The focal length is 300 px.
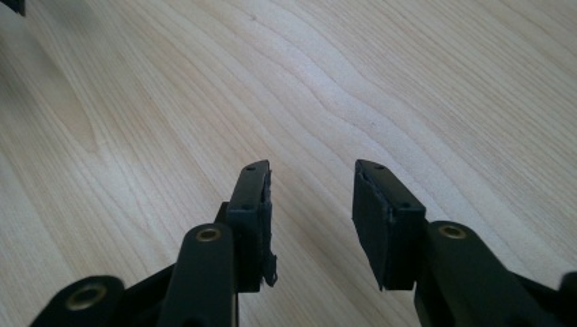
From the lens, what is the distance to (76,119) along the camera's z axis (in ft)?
0.510

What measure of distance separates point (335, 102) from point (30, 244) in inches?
6.47

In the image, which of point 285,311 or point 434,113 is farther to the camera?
point 434,113

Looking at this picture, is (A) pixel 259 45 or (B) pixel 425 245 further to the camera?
(A) pixel 259 45

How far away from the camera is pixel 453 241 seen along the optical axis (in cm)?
6.6

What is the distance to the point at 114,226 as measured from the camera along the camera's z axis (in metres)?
0.141

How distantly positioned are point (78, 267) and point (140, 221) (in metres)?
0.035

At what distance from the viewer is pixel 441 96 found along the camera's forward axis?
0.153m

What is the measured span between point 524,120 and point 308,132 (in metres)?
0.110

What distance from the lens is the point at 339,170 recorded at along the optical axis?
145 millimetres

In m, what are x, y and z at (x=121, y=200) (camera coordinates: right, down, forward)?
(-0.081, 0.018, 0.144)

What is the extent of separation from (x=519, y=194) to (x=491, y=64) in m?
0.070

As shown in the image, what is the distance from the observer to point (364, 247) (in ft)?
0.301

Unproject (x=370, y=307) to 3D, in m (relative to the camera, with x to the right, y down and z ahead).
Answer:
(0.037, 0.063, 0.129)

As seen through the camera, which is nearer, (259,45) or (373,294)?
(373,294)

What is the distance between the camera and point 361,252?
5.33 inches

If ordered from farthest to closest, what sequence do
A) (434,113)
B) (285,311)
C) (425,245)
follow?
(434,113), (285,311), (425,245)

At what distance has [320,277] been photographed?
133 millimetres

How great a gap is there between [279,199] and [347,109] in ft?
0.190

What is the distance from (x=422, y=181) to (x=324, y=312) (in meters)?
0.076

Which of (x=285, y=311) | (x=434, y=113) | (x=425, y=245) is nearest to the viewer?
(x=425, y=245)

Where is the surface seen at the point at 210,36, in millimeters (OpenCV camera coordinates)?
(-43, -72, 166)

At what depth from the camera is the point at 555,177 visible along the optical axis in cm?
14.1
